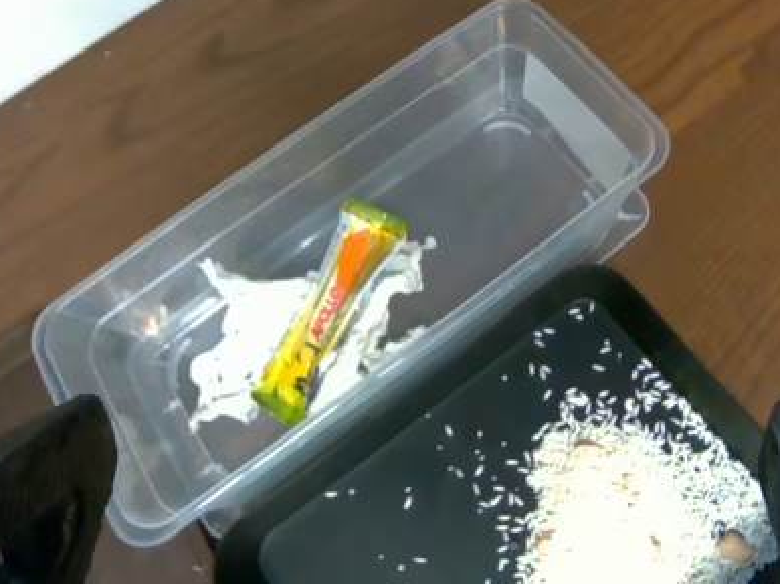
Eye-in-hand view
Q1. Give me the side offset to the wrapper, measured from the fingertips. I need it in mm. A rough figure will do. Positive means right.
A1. -63

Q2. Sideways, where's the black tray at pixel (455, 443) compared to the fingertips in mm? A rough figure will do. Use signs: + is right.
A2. 14

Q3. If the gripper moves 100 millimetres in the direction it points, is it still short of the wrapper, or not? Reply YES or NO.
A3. YES

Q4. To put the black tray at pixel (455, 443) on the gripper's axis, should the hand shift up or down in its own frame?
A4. down

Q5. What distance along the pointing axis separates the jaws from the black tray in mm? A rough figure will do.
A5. 218

